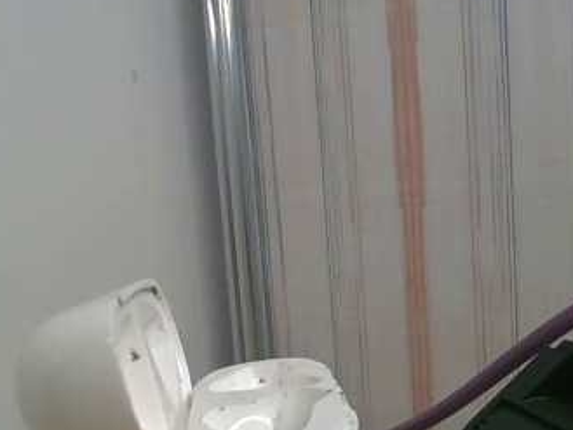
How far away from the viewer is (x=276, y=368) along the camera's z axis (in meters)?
0.083

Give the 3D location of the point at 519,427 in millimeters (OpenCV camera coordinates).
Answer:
(72, 65, 203)

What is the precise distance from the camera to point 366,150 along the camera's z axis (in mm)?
855

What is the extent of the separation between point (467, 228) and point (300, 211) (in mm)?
228

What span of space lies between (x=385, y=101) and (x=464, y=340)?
0.302 m

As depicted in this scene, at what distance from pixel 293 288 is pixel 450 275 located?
0.223 metres

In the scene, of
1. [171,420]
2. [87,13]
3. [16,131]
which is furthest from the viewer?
[87,13]

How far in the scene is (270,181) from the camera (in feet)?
3.064

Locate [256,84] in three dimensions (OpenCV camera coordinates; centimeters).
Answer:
(-4.0, -17.4, 93.4)

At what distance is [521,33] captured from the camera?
0.747 metres

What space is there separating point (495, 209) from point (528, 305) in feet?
0.374

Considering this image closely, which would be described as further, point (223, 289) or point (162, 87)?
point (223, 289)

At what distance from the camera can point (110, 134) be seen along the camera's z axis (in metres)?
0.852

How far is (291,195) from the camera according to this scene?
0.919 meters

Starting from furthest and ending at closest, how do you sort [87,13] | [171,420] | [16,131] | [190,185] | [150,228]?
[190,185] → [150,228] → [87,13] → [16,131] → [171,420]

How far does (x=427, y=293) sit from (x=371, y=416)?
0.618 ft

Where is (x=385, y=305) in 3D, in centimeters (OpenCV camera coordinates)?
(12.5, 11.5, 85.5)

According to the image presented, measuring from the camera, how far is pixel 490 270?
779 mm

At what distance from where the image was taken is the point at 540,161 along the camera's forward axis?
743 mm

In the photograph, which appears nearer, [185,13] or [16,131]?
[16,131]

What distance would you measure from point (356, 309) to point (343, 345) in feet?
0.179

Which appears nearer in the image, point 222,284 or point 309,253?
point 309,253

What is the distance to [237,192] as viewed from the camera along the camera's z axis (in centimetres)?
94.8
